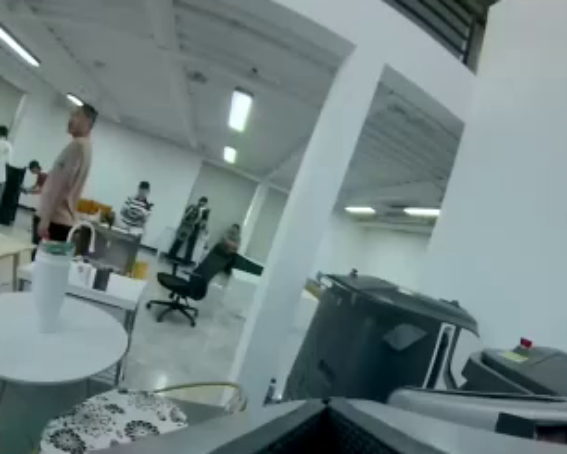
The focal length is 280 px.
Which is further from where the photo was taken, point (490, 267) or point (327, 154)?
point (327, 154)

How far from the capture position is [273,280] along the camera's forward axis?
150.1 cm

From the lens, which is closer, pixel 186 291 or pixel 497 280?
pixel 497 280

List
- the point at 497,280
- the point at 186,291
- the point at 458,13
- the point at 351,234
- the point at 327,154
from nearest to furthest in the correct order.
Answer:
1. the point at 497,280
2. the point at 327,154
3. the point at 458,13
4. the point at 186,291
5. the point at 351,234

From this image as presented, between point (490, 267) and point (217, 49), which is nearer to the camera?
point (490, 267)

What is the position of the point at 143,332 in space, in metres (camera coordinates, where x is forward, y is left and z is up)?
(2.663, 1.465, -1.049)

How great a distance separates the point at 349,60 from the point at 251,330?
173.8 cm

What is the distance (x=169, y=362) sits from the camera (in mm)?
2309

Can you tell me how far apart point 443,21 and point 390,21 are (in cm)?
79.3

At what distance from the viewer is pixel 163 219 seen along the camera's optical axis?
5.662 metres

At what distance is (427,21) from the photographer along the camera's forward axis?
6.139 ft

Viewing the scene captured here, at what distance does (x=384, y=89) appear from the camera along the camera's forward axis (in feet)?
6.547

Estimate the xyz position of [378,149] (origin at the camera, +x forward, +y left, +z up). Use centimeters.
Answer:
(330.0, -115.7, 98.7)

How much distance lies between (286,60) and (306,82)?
12.58 inches

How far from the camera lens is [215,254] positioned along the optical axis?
3709 mm

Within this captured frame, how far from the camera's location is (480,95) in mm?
1676

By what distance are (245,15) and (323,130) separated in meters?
1.315

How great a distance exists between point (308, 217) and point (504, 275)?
3.450 feet

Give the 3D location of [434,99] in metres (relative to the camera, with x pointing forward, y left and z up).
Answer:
(1.722, -1.026, 0.929)

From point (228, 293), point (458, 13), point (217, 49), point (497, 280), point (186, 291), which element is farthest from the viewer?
point (228, 293)

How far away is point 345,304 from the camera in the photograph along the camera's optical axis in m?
0.979

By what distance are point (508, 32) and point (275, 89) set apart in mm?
2241

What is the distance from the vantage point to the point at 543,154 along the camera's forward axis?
3.421 feet
